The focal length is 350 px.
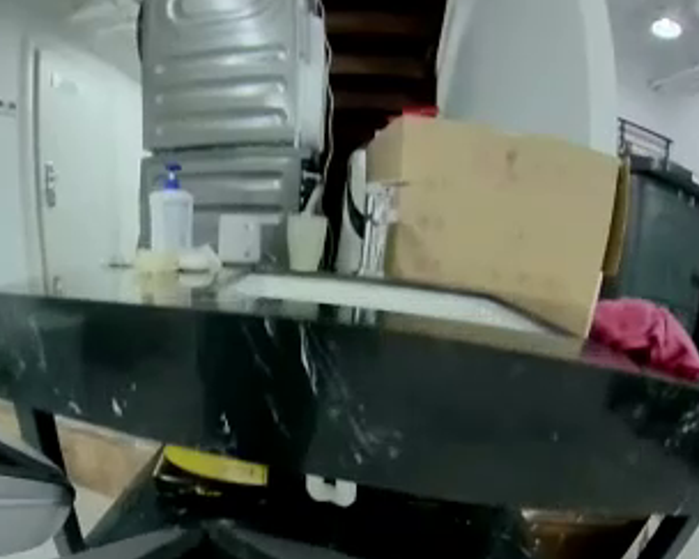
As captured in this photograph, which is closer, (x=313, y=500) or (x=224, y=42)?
(x=313, y=500)

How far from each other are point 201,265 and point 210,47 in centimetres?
79.4

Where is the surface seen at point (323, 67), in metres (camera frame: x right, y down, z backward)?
(-0.043, -0.670, -1.102)

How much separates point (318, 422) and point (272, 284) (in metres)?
0.31

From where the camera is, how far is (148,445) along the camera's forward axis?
0.82 m

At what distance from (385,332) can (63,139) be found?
301.2 centimetres

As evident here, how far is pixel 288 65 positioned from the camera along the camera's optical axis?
38.26 inches

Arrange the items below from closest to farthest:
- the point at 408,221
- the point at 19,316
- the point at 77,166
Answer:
the point at 19,316 < the point at 408,221 < the point at 77,166

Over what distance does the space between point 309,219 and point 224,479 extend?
57.4cm

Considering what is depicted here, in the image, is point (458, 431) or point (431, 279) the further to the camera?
point (431, 279)

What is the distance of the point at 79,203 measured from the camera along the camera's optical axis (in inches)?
90.92

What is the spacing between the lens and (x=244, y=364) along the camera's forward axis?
291 millimetres

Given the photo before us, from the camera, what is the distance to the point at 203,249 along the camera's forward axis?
66.2cm

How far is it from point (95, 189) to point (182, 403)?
10.135 feet

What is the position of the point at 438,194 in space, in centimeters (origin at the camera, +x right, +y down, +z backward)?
(19.2, -18.1, -80.5)

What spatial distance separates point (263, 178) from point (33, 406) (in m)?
0.86

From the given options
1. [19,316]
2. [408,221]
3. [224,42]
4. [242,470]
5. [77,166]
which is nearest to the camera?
[19,316]

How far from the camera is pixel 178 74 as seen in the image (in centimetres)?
94.5

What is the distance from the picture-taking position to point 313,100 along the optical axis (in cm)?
103.7

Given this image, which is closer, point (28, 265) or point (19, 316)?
point (19, 316)

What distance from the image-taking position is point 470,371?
301 millimetres

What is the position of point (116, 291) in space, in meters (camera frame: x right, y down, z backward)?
(-0.252, 0.003, -0.329)

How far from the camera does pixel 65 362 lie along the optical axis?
11.08 inches
